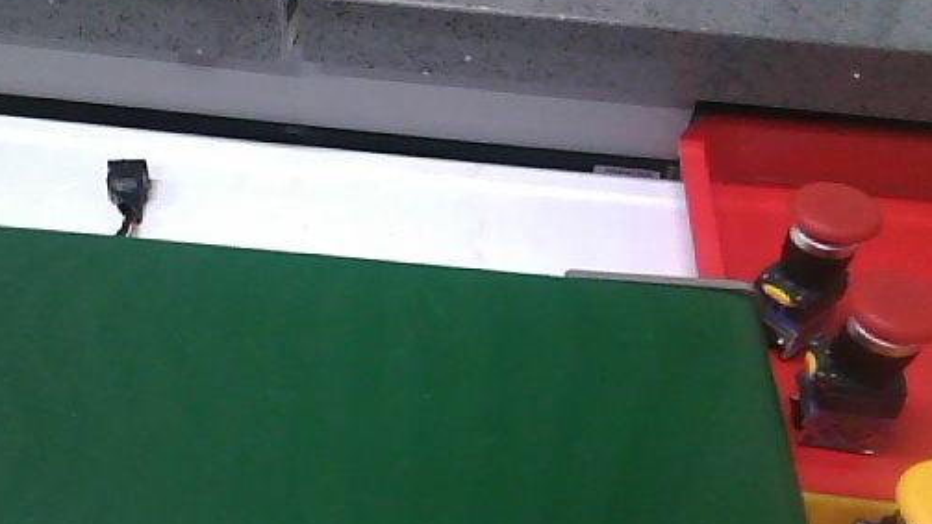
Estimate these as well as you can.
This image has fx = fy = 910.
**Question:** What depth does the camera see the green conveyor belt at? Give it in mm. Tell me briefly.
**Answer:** That's 319 mm.

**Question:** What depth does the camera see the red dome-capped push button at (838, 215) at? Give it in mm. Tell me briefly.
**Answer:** That's 388 mm.

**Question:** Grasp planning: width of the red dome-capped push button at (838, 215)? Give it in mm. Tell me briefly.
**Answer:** My estimate is 35 mm.

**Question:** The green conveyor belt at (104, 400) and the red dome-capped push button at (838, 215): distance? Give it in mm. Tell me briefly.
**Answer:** That's roughly 306 mm.

